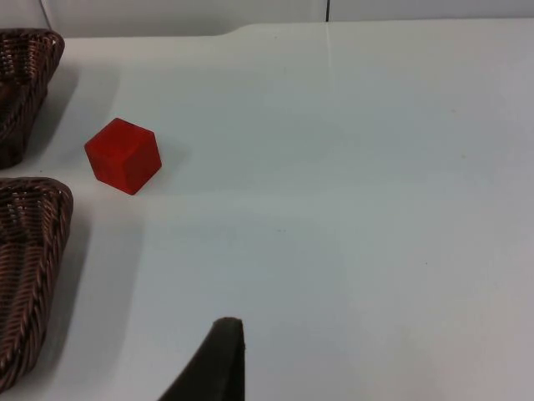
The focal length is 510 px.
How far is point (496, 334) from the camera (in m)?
0.41
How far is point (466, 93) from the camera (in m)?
0.61
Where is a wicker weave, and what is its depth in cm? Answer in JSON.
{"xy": [36, 205], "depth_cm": 45.2}
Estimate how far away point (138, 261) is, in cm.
47.0
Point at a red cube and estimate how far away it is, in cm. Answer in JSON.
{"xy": [123, 154], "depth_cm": 49.4}
